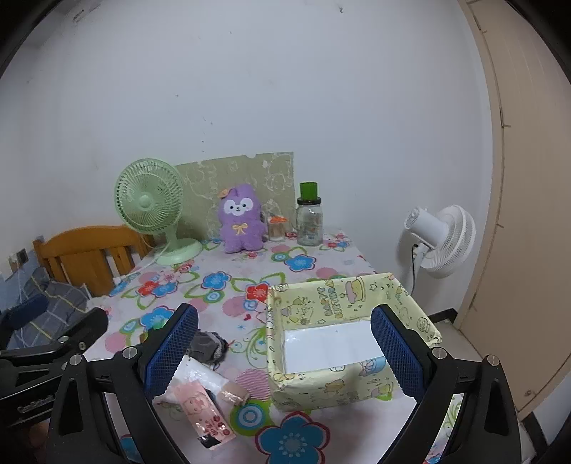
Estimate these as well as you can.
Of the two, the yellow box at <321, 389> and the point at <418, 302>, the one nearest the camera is the yellow box at <321, 389>.
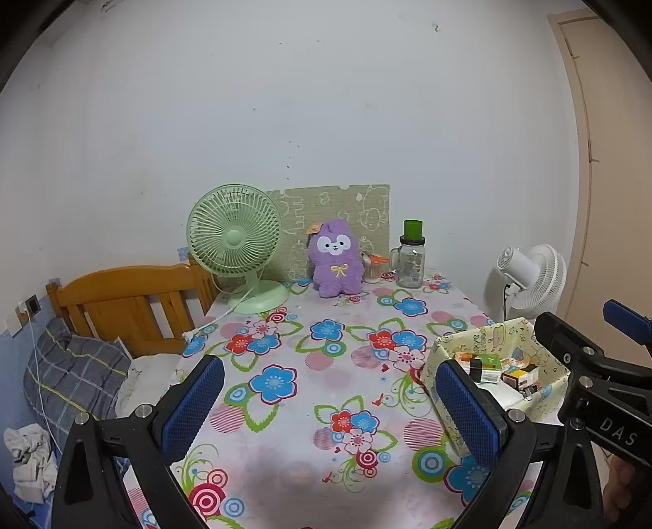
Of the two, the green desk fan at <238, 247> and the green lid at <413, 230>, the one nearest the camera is the green desk fan.
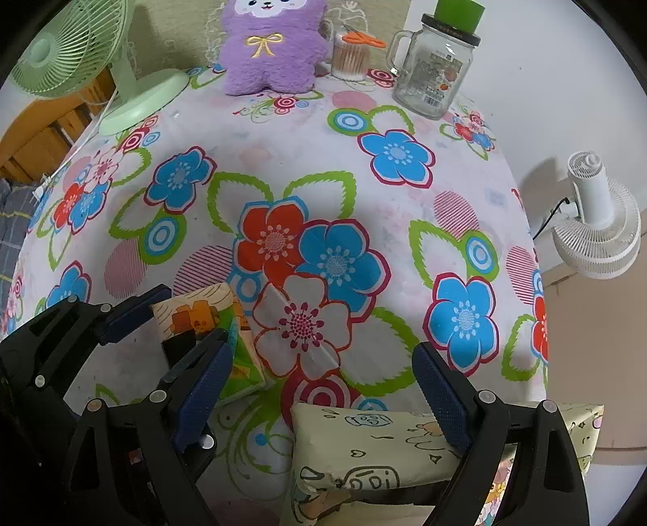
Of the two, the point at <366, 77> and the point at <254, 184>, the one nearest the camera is the point at <254, 184>.
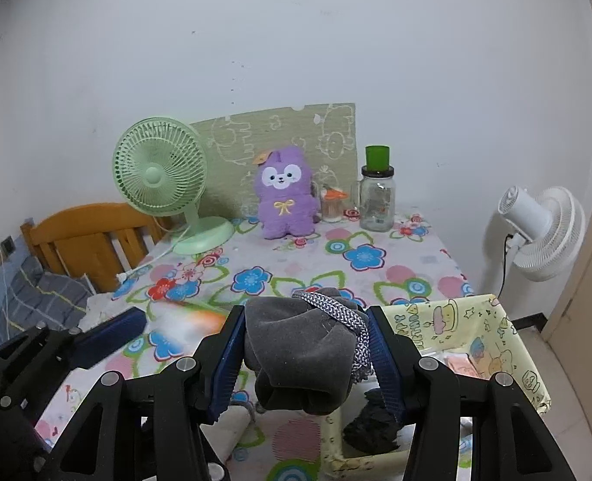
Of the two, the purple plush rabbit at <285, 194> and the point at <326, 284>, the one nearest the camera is the point at <326, 284>.
